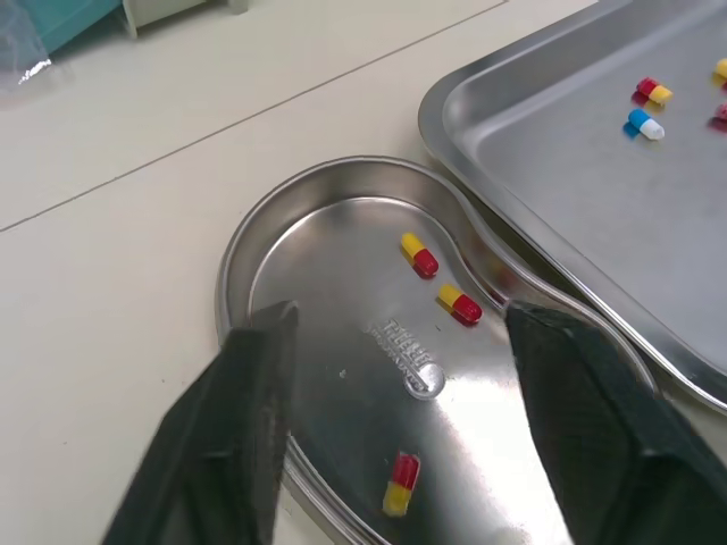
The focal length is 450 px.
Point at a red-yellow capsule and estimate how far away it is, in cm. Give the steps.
Location: (404, 476)
Endpoints: (392, 515), (410, 455)
Size in the image = √((410 - 392)² + (515 - 455)²) = 63 px
True size ≈ 2.0 cm
Distance = focal length × true size / size in the image = 450 × 2.0 / 63 = 14.3 cm
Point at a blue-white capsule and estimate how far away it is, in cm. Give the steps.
Location: (640, 118)
Endpoints: (632, 112), (661, 138)
Size in the image = √((661 - 632)² + (138 - 112)²) = 39 px
True size ≈ 2.0 cm
Distance = focal length × true size / size in the image = 450 × 2.0 / 39 = 23.1 cm
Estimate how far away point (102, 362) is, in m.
0.178
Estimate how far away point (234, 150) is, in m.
0.241
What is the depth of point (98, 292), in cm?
19.8
